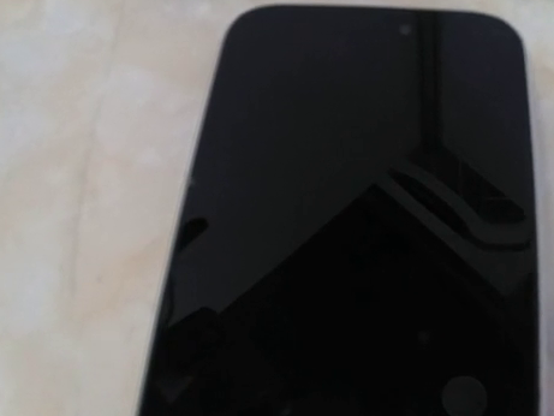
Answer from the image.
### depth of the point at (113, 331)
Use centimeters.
approx. 11.8 cm

